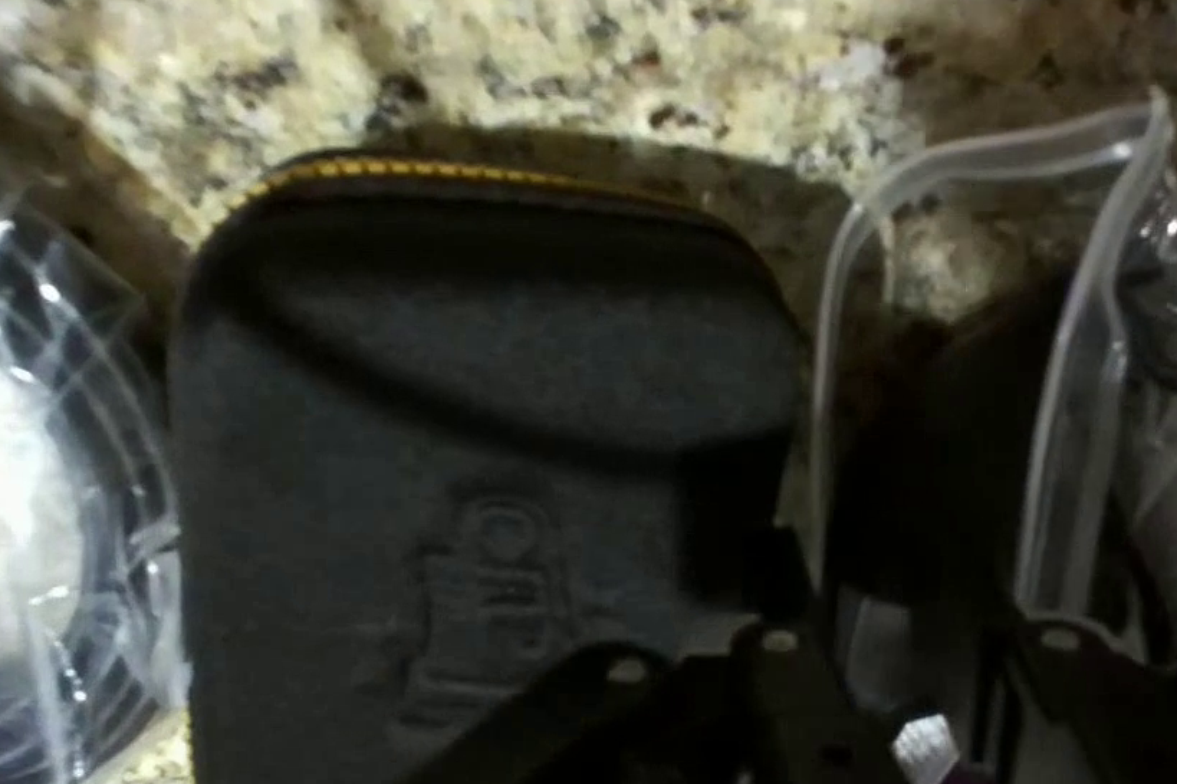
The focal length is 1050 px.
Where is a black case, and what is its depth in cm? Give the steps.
Location: (483, 352)
Opposite edges: (182, 536), (774, 496)
Apparent size = √((774 - 182)² + (536 - 496)²) = 593 px
Real size ≈ 8.9 cm
Distance from the camera = focal length × real size / apparent size = 1050 × 8.9 / 593 = 15.8 cm
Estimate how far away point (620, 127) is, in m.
0.197
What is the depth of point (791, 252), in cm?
21.4
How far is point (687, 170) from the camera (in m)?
0.203
